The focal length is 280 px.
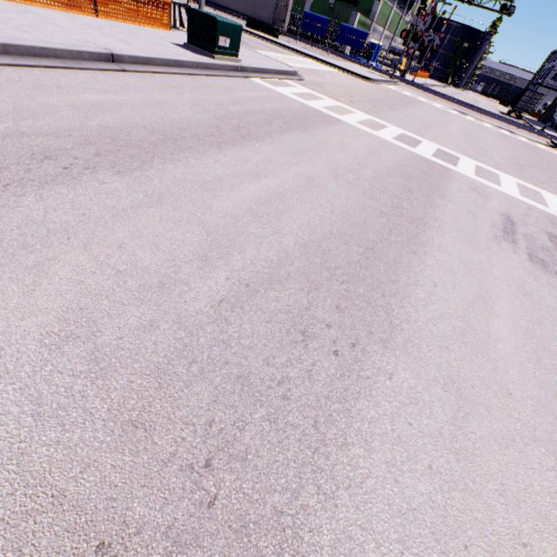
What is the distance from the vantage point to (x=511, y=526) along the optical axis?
1.81 m

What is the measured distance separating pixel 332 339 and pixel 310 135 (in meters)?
6.21

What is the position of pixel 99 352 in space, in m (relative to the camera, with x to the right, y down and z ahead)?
(-1.23, 0.51, 1.92)

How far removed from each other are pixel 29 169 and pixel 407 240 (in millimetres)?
5007

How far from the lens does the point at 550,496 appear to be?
202 cm

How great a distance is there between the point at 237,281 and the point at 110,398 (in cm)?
139

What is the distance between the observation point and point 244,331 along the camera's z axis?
7.71 feet

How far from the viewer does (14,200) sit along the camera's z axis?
2.74 m

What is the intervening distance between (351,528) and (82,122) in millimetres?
5847

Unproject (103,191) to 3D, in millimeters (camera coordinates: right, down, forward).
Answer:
(-2019, -997, 3207)

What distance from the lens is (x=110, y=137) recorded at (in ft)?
13.8

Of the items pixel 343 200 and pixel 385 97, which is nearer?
pixel 343 200

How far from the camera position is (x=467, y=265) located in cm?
426

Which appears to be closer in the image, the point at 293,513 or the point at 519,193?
the point at 293,513

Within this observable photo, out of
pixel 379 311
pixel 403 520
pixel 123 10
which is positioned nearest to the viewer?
pixel 403 520

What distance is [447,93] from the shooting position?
44.9 metres

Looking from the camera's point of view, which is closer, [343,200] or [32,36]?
[343,200]

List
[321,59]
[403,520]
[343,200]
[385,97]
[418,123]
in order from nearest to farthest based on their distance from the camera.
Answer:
[403,520], [343,200], [418,123], [385,97], [321,59]

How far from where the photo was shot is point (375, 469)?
1.84 meters

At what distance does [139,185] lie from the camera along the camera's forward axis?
3.49 m

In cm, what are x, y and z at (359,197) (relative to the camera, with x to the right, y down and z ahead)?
(145, -145, 502)

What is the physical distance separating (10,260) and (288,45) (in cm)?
2975

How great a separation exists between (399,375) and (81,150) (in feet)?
15.4
